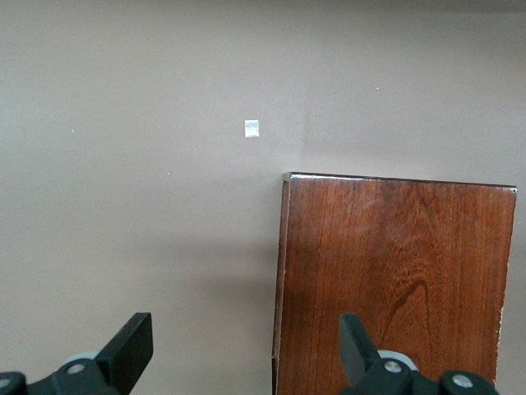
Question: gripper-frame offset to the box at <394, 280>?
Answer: Move the gripper 15.7 cm right, 4.5 cm down and 19.5 cm forward.

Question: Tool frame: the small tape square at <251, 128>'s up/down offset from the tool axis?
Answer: 15.3 cm up in the wrist view.

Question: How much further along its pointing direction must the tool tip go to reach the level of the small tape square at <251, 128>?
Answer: About 40.9 cm.

